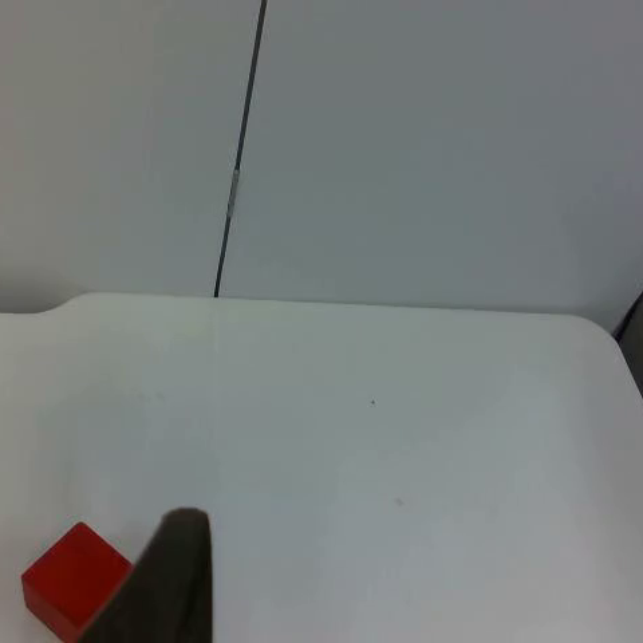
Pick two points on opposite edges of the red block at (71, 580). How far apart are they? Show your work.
Actual size ≈ 6.3 cm
Opposite edges: (40, 619), (105, 541)
Size in the image = √((105 − 40)² + (619 − 541)²) = 102 px
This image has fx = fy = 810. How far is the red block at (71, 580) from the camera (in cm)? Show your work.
Distance from the camera = focal length × actual size ÷ size in the image = 810 × 6.3 ÷ 102 = 50.0 cm
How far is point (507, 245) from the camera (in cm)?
71.1
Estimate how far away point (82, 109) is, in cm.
57.4
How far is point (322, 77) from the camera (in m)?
0.568
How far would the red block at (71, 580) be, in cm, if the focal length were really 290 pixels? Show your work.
Distance from the camera = focal length × actual size ÷ size in the image = 290 × 6.3 ÷ 102 = 17.9 cm
